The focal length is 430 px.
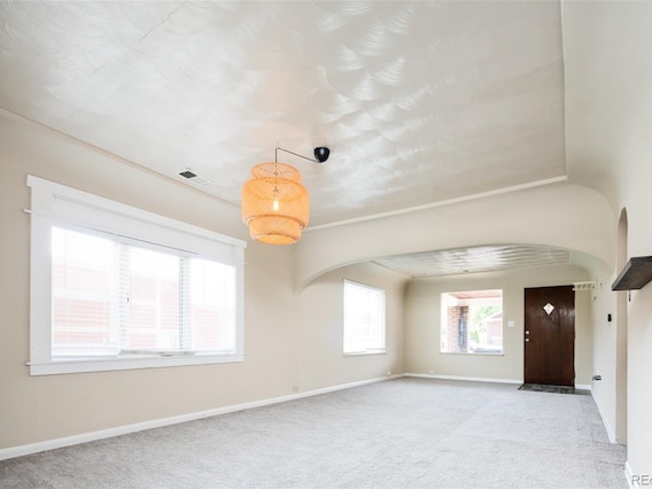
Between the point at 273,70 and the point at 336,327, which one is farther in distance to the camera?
the point at 336,327

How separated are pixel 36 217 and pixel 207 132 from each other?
5.55ft

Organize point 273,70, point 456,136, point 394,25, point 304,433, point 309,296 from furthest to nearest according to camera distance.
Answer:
point 309,296 → point 304,433 → point 456,136 → point 273,70 → point 394,25

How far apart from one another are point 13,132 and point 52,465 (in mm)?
2754

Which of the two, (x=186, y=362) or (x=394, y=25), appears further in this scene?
(x=186, y=362)

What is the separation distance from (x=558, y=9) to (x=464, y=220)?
11.0 feet

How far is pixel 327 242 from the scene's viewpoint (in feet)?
22.2

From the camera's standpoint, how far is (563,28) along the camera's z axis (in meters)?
2.30

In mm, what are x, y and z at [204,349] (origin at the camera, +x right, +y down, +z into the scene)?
(-1526, 1327, 5419)

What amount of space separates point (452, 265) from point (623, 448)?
5.12 m

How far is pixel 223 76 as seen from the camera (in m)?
2.94

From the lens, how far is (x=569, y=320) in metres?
8.73

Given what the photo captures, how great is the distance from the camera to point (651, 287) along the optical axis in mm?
2379

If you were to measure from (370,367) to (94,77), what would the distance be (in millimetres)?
7495

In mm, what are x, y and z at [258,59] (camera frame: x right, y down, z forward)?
(-431, -1194, 2753)

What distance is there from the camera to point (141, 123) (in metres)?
3.67

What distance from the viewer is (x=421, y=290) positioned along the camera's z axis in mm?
10710

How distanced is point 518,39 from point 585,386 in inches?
323

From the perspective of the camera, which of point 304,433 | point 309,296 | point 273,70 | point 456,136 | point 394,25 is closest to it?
point 394,25

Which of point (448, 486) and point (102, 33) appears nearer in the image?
point (102, 33)

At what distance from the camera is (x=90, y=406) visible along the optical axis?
4.08m

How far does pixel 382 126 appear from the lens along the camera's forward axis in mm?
3561

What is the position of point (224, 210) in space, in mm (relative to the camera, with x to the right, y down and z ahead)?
(-1366, -456, 5774)
